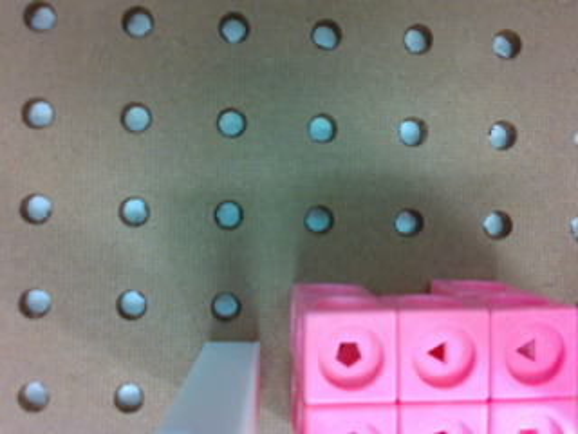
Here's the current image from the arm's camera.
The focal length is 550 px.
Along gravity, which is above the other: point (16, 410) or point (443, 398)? point (443, 398)
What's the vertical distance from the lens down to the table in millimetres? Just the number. 152
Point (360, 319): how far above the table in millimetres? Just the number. 38
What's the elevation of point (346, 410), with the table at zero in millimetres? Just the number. 39
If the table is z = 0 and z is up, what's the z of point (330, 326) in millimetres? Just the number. 38
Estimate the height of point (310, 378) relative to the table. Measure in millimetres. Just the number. 39
